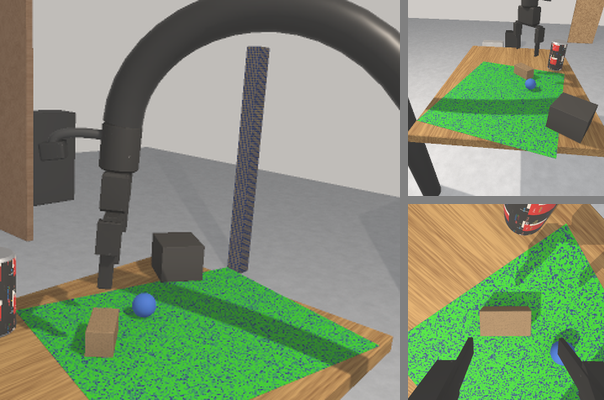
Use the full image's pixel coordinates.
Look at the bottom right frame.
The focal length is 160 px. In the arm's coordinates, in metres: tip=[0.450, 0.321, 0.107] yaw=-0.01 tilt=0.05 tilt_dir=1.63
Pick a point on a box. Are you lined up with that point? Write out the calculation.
Box: at (505, 321)
Spot straight below the gripper: (513, 326)
Gap right in the picture ≈ -0.012 m
Gap up in the picture ≈ 0.009 m
Picture right, in the arm's axes = (cos(yaw), sin(yaw)) = (cos(-0.01), sin(-0.01)) = (1.000, -0.010)
Picture up, in the arm's axes = (-sin(yaw), cos(yaw)) = (0.010, 1.000)
Move = gap right × picture right + gap up × picture up = -0.012 × (1.000, -0.010) + 0.009 × (0.010, 1.000) = (-0.012, 0.009) m
Target = tip + move = (0.450, 0.321) + (-0.012, 0.009) = (0.438, 0.330) m
Distance to move = √((-0.012)² + 0.009²) = 0.015 m
Lined up (within 0.02 m)? 0.015 < 0.02, so yes
